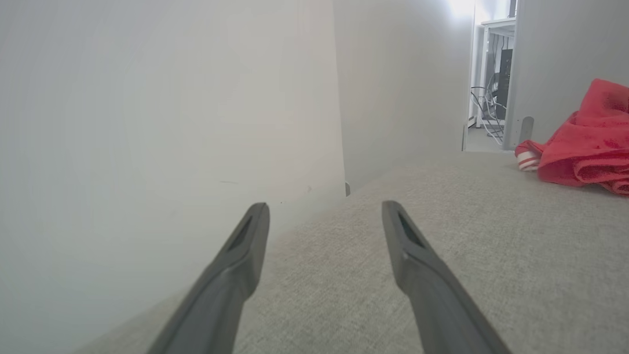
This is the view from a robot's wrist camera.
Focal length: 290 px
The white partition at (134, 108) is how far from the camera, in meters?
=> I'd say 0.28 meters.
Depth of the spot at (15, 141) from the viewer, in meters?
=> 0.23 meters from the camera.
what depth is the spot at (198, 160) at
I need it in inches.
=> Close to 13 inches.
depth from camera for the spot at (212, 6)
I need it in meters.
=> The camera is 0.31 meters from the spot at (212, 6).
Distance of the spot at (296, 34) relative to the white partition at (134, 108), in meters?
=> roughly 0.24 meters
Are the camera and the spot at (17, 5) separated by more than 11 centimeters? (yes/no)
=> yes
